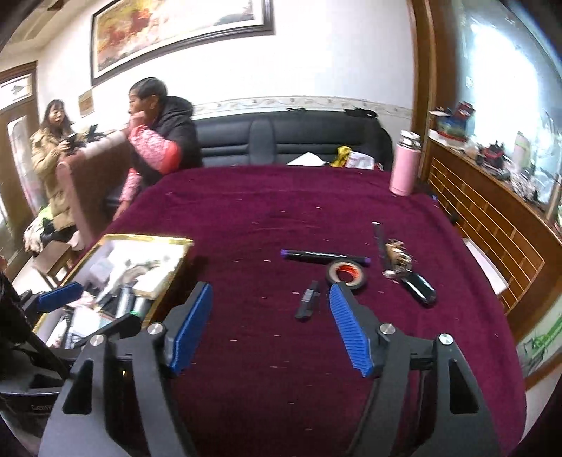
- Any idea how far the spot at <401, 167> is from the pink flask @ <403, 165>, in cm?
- approximately 1.1 centimeters
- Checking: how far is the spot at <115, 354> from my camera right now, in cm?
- approximately 5.9 centimeters
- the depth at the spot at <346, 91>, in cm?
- approximately 134.8 centimeters
